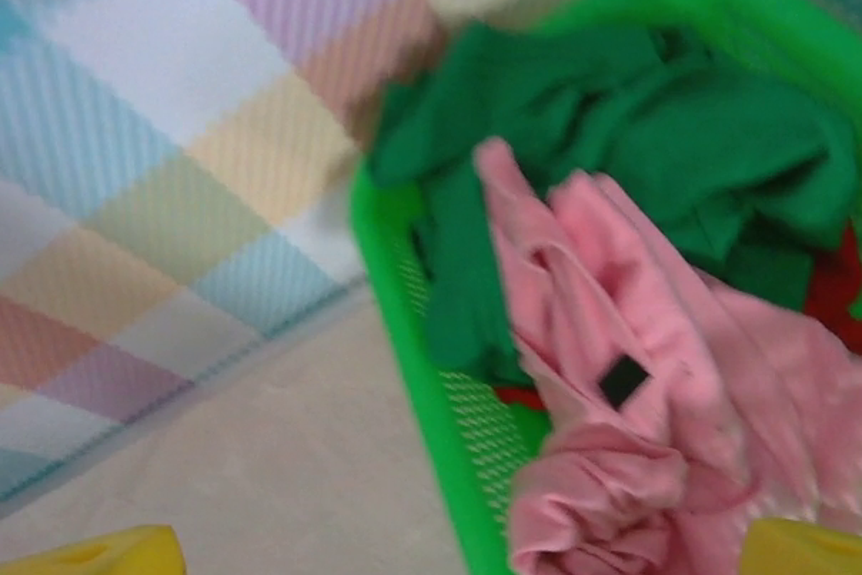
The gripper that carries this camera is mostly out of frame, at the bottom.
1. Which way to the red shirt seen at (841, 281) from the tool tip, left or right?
Right.
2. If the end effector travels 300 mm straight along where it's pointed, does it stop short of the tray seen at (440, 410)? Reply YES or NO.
NO.
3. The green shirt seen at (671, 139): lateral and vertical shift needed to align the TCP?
98 mm to the right and 43 mm up.
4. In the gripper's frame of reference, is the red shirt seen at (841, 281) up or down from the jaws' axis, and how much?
27 mm down.
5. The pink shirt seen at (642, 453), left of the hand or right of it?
Right.
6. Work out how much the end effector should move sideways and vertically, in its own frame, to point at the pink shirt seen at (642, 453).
81 mm to the right and 78 mm down.
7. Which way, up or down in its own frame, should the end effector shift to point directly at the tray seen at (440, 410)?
Down.
